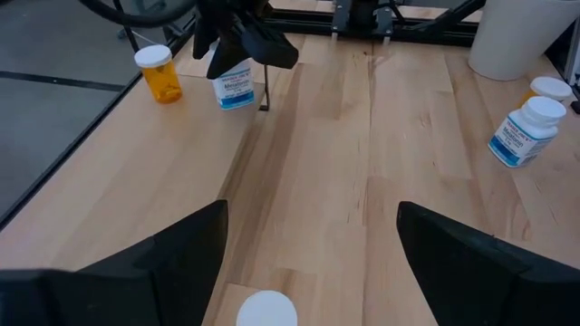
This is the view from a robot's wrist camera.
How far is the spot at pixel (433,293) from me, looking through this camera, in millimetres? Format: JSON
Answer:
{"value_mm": 86}
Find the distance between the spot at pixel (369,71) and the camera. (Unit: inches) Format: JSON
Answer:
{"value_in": 21.3}
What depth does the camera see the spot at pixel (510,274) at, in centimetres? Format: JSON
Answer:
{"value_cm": 6.0}
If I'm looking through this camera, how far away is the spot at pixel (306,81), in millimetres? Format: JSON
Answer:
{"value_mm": 523}
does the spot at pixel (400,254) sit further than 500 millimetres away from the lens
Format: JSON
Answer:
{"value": false}
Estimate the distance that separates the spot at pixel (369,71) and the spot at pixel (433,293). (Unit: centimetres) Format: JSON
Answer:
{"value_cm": 51.3}
